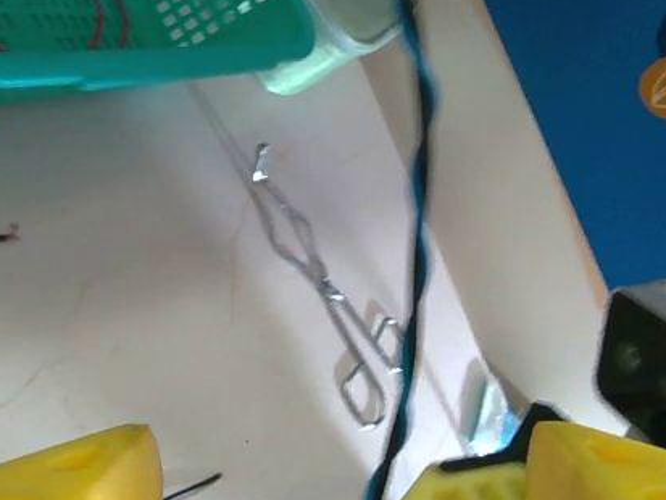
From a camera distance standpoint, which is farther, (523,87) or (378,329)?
(523,87)

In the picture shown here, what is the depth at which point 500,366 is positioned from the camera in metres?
0.75

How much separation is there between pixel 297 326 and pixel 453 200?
1.131 feet

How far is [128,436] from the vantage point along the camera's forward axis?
0.09m

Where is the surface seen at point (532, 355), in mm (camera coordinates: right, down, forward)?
(227, 119, 724)

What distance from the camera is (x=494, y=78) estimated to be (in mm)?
691

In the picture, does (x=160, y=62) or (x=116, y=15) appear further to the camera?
(x=116, y=15)

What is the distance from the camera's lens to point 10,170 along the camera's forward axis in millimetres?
328

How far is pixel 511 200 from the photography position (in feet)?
2.31

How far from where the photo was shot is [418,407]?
54.6 centimetres

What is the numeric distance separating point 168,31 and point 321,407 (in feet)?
0.93

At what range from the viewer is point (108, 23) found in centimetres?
41.1

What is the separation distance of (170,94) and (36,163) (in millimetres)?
126

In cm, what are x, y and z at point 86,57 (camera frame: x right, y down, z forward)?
(-10.1, -7.9, 25.6)

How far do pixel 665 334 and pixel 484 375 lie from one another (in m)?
0.49

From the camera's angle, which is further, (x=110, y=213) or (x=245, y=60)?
(x=110, y=213)

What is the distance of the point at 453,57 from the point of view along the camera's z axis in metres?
0.71
